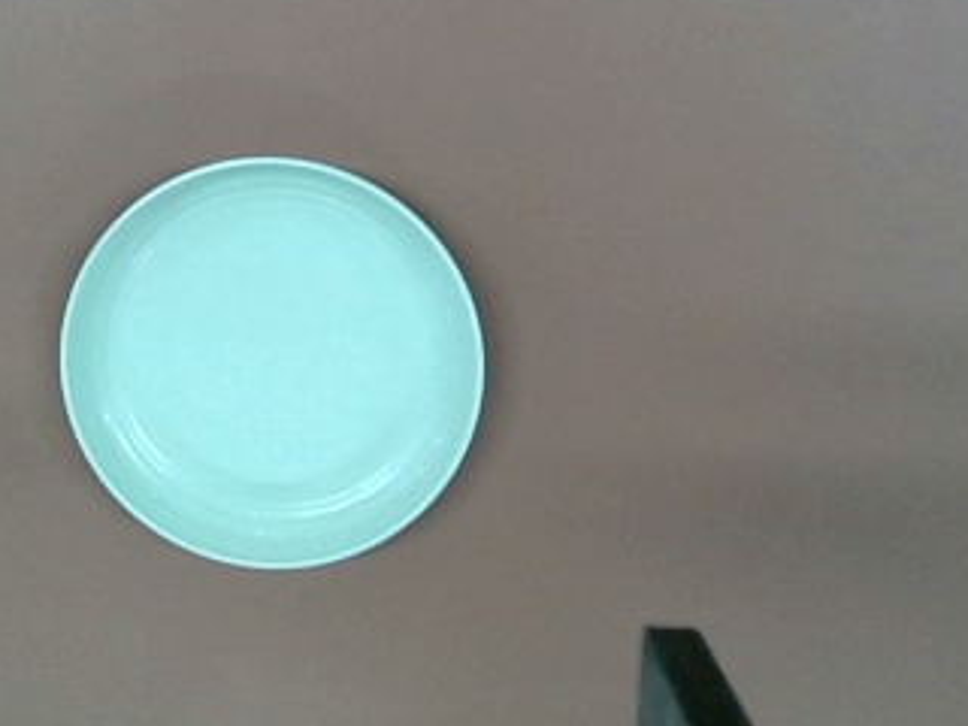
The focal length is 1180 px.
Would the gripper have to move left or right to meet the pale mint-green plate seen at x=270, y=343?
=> Left.
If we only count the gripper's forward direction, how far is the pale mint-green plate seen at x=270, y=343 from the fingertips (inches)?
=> ~15.8 inches.
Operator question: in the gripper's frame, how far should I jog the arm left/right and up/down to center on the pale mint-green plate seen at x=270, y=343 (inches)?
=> Left by 1.6 inches, then down by 1.7 inches.
